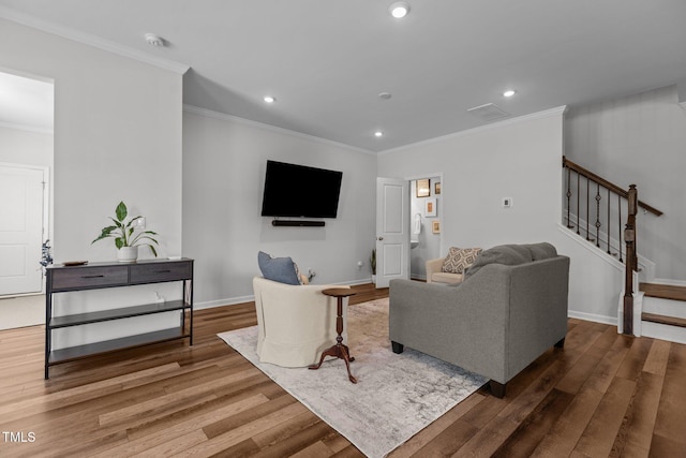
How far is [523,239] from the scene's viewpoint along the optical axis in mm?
4523

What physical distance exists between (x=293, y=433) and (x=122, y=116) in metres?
3.06

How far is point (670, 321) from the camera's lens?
126 inches

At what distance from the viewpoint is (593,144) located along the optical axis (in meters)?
4.61

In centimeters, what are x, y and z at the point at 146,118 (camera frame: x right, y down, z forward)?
(-191, -107, 306)

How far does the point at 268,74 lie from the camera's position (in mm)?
3383

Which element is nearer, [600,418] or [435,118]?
[600,418]

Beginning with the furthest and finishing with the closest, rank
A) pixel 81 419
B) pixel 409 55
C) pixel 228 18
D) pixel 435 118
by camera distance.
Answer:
pixel 435 118 > pixel 409 55 > pixel 228 18 > pixel 81 419

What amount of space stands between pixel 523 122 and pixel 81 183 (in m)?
5.31

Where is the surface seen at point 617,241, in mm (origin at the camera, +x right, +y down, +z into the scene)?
(3832, 179, 4383)

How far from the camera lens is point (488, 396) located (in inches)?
85.4

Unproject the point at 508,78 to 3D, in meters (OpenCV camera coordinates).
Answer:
(1.78, -1.61, 3.38)

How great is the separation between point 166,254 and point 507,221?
14.9ft

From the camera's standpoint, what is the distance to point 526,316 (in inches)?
91.1

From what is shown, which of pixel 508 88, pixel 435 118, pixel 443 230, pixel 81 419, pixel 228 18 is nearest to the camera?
pixel 81 419

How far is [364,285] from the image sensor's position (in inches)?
243

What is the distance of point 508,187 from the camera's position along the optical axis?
471 cm

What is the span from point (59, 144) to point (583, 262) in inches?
226

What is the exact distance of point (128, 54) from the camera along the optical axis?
2.94 metres

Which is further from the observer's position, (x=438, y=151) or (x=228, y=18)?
(x=438, y=151)

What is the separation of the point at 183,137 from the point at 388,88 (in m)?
2.77

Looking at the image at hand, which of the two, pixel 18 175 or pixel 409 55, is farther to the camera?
pixel 18 175

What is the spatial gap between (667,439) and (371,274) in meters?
5.00
